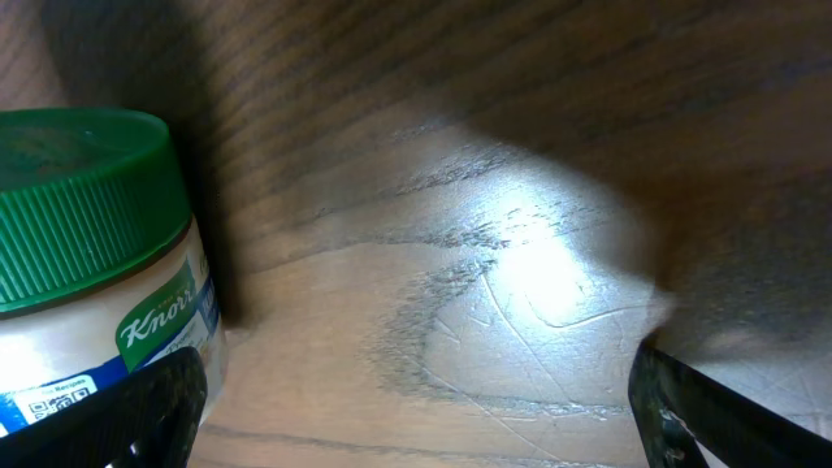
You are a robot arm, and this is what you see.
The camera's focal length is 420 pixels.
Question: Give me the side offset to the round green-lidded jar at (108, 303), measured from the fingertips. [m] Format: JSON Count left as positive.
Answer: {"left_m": 0.062}

